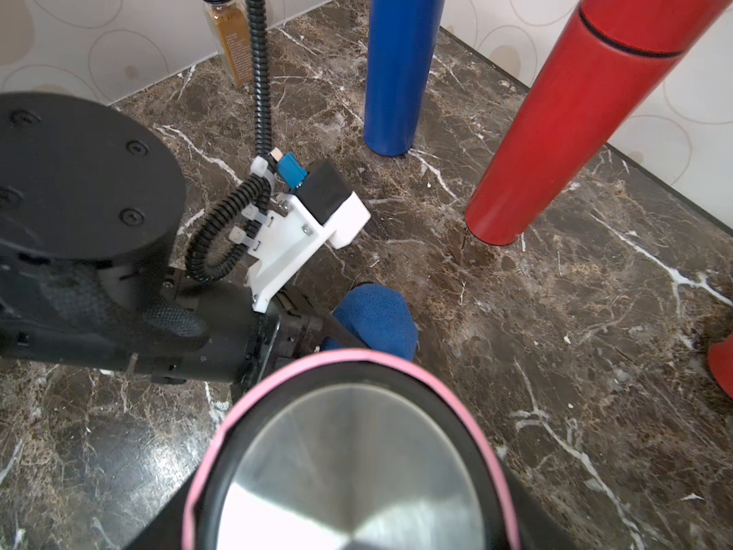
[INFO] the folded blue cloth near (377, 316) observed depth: 23.3 cm
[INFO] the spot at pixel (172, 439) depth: 25.1 cm
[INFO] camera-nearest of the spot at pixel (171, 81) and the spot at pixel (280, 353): the spot at pixel (280, 353)
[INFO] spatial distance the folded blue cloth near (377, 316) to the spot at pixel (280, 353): 9.0 cm
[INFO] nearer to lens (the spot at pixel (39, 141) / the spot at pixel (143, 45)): the spot at pixel (39, 141)
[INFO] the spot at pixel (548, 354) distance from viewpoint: 30.1 cm
